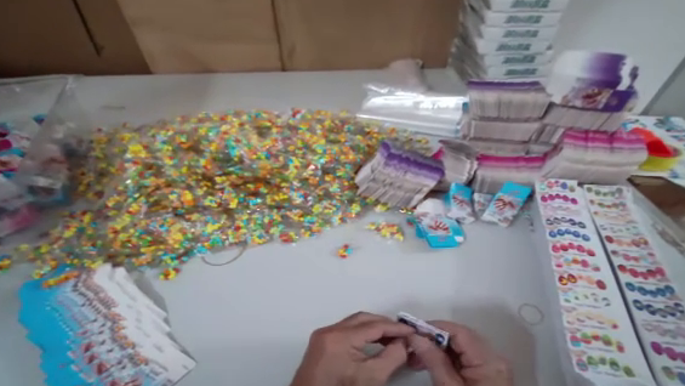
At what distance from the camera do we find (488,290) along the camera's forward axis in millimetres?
464

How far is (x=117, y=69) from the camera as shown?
115.8 centimetres

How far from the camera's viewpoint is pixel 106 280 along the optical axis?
1.554 ft

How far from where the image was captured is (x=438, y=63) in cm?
116.9

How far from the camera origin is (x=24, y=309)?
0.440 metres

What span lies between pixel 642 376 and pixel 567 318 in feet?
0.278

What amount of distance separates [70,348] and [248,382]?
0.649 ft

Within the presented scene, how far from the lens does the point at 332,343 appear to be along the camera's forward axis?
1.001 ft

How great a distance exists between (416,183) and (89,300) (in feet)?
1.503

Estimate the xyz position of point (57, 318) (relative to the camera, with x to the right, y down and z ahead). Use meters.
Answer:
(-0.321, 0.188, 0.425)

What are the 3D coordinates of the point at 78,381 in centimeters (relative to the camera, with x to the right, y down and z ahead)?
(-26.4, 25.0, 36.5)

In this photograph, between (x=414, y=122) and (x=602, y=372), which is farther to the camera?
(x=414, y=122)

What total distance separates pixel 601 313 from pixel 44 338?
1.960 feet

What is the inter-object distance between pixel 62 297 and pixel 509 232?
0.592 metres

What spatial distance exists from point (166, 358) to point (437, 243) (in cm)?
37.3

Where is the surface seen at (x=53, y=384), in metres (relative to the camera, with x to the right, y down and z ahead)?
(-0.287, 0.252, 0.363)

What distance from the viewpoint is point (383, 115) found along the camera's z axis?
0.856 meters

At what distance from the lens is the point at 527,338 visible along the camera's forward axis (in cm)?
40.4

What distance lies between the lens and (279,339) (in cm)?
41.2
